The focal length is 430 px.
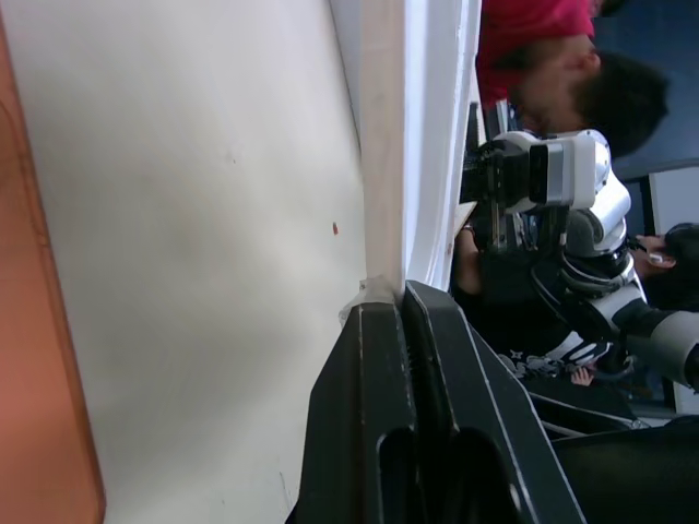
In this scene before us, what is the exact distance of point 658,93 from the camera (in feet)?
2.660

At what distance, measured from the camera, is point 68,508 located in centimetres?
11.6

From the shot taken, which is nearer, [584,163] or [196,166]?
[196,166]

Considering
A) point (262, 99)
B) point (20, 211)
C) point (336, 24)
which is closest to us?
point (20, 211)

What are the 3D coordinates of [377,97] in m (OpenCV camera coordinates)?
(0.005, -0.029, 0.075)

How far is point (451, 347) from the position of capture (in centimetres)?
6.7

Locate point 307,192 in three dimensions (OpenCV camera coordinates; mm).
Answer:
(-22, -37, 223)

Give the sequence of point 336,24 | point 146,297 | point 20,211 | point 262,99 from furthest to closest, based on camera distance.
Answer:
point 336,24 > point 262,99 > point 146,297 > point 20,211

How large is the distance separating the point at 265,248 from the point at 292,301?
1.20 inches

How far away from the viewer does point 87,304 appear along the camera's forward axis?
125 mm

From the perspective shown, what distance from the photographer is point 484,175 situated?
325 mm

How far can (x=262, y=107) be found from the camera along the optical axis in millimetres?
196

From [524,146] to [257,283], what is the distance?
0.755 feet

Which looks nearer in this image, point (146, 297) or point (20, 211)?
point (20, 211)

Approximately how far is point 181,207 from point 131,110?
0.036 metres

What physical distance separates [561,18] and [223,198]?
36.65 inches

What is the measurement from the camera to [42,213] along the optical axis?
11.4 centimetres

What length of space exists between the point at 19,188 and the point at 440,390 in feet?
0.369

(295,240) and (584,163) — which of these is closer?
(295,240)

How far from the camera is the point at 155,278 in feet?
0.483

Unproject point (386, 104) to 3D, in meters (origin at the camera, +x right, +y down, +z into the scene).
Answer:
(0.006, -0.028, 0.074)

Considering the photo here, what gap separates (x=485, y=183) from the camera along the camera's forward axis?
0.326m
